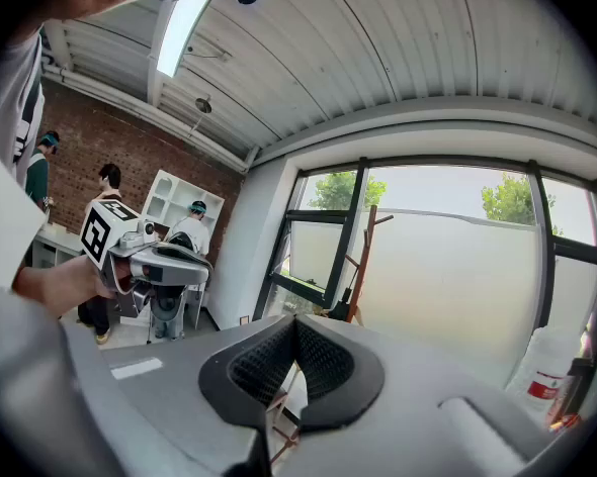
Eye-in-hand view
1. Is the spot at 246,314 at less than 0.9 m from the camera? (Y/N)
N
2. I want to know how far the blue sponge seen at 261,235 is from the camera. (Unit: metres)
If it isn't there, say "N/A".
N/A
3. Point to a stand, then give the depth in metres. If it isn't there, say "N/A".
364,260, 0.67 m
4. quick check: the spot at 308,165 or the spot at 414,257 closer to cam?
the spot at 414,257
